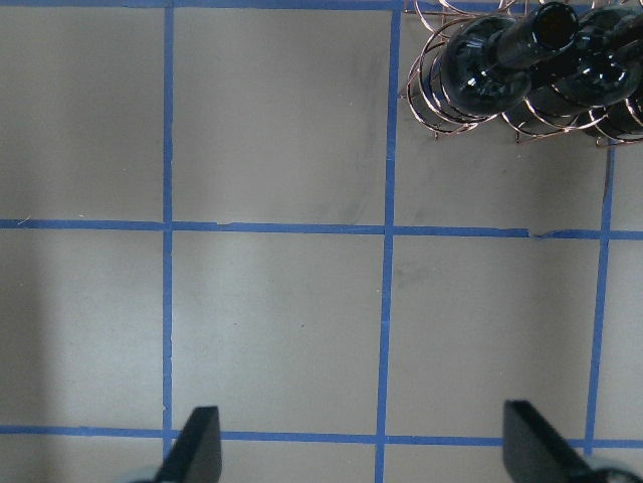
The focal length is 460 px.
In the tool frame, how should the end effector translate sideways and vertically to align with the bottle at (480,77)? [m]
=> Move the gripper 0.098 m to the right and 0.158 m up.
